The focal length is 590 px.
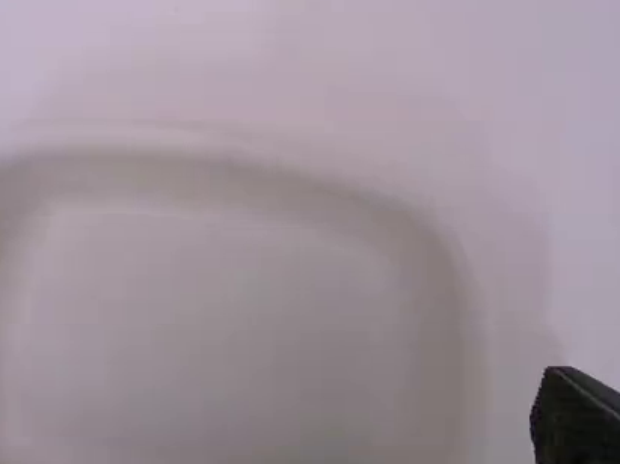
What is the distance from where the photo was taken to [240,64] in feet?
0.795

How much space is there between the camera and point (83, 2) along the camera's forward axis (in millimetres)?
241

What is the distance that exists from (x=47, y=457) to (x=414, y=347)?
13.7cm

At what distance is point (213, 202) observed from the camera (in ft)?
0.735

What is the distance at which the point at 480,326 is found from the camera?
194mm

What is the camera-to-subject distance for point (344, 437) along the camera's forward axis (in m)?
0.218

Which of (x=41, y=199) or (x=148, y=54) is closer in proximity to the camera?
(x=41, y=199)

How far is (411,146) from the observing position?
0.797 ft

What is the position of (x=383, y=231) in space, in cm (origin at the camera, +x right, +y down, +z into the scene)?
(2.6, -0.1, 21.7)

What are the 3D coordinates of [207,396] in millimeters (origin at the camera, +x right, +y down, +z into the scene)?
(-38, 60, 217)

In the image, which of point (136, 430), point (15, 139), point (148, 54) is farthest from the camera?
point (148, 54)

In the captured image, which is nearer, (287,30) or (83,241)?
(83,241)

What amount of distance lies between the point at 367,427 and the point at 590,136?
0.484 feet

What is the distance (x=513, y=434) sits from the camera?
227 mm

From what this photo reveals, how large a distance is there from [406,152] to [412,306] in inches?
2.46

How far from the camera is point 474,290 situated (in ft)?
0.646

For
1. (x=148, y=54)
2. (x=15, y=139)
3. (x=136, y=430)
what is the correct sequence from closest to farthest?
(x=15, y=139), (x=136, y=430), (x=148, y=54)

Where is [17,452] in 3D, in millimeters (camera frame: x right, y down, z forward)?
(-104, 79, 207)

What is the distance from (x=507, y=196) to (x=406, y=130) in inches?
1.88

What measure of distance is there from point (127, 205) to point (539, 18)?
0.627 ft

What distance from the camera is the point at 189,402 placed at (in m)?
0.216

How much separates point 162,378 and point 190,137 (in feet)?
0.291

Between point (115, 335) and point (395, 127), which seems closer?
point (115, 335)
